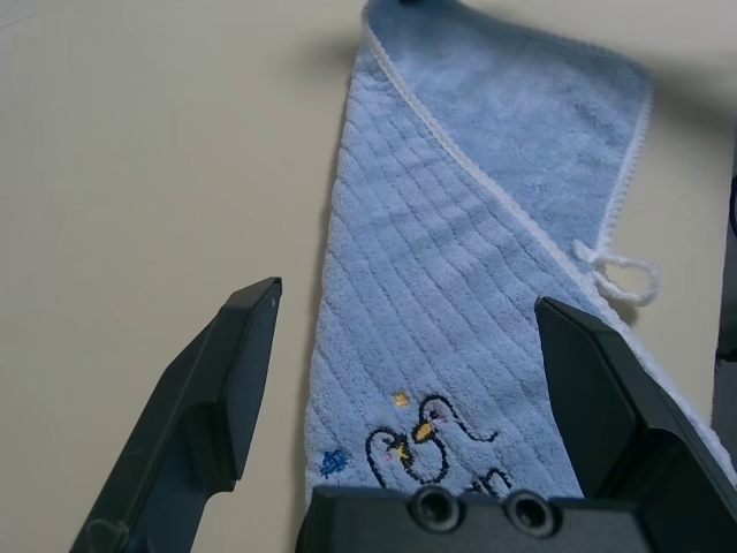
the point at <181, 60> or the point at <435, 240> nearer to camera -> point at <435, 240>
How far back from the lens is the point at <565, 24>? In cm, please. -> 37.8
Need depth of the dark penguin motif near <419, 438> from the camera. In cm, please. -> 23.3
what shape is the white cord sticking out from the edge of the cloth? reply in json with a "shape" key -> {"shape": "loop"}
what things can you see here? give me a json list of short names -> ["blue cloth", "white hanging loop", "embroidered bird design", "black gripper fingers", "cream surface"]
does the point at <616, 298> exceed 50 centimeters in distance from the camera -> no
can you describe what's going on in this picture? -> a dark gripper with two angled fingers is open above a pale, cream-coloured surface. a soft cloth with a stitched white edge lies there, with one part folded over and some embroidery near the gripper. something dark can be seen along the right edge of the view.
